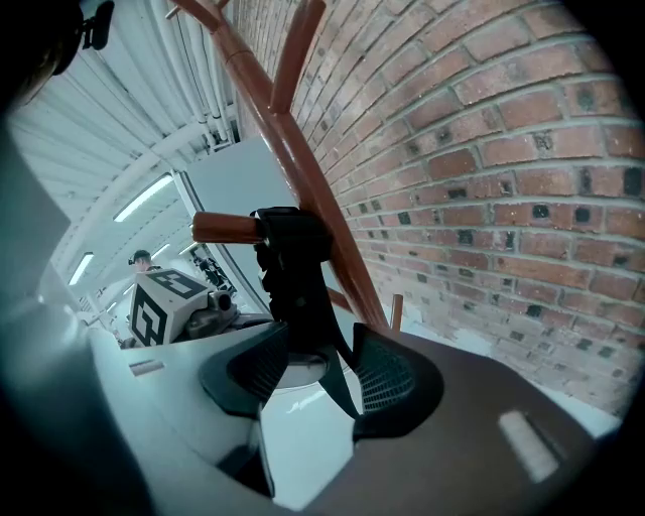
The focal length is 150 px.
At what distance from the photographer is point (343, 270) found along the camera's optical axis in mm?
134

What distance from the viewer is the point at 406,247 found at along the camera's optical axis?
1.606 feet

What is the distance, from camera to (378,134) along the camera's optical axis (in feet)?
1.08

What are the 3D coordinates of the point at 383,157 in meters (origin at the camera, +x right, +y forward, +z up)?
(0.166, 0.367, 0.268)

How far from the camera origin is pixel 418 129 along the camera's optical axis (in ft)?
0.79

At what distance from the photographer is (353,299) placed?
147 mm

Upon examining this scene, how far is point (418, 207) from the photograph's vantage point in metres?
0.37

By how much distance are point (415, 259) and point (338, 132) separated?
511mm

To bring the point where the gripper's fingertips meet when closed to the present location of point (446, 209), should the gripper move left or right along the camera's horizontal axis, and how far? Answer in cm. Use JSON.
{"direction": "right", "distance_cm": 30.0}

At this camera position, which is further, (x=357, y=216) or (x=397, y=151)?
(x=357, y=216)

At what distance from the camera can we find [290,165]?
11.0 cm

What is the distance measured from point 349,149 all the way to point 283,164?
45.4 centimetres

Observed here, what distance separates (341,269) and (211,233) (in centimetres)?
10.2

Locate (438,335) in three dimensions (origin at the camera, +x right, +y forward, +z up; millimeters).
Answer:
(520, 543, -368)

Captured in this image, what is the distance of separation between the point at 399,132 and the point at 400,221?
0.26m

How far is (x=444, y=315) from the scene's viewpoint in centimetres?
46.6

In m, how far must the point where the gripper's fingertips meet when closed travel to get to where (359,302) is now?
0.06

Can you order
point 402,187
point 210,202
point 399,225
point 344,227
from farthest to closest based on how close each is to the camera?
point 210,202, point 399,225, point 402,187, point 344,227

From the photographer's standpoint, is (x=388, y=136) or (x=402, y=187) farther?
(x=402, y=187)

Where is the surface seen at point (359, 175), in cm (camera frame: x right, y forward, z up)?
(12.4, 49.0, 27.3)

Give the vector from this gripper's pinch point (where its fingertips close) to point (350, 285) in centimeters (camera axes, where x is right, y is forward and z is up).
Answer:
(3.2, 3.4, 2.3)

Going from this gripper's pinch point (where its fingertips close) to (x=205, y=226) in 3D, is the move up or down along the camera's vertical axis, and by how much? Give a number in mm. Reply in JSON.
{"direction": "up", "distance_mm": 68}

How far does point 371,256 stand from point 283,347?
2.275ft

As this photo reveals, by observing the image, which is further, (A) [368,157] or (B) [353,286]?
(A) [368,157]

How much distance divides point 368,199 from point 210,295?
53.6cm

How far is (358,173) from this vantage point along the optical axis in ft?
1.60

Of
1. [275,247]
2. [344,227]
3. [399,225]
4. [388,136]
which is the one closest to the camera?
[275,247]
